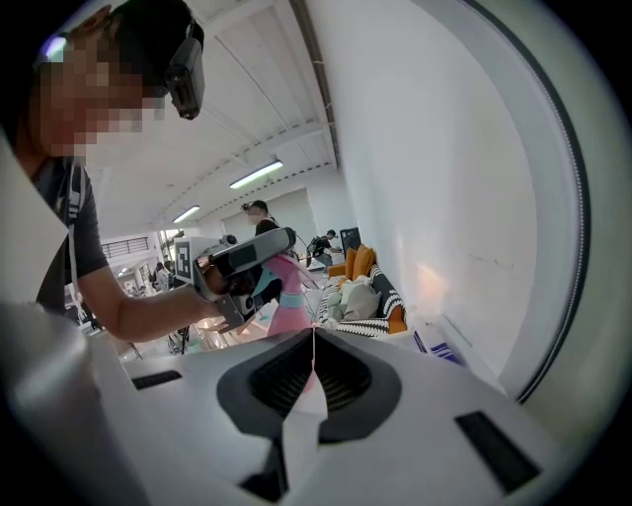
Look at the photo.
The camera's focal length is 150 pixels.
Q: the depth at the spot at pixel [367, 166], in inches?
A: 35.8
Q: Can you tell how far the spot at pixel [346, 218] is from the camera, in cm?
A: 373.3
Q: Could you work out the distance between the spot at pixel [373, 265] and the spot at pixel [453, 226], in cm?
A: 127.6
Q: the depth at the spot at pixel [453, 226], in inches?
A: 10.1
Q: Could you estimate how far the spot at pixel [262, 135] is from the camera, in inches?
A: 75.8
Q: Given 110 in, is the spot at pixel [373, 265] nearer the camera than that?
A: yes
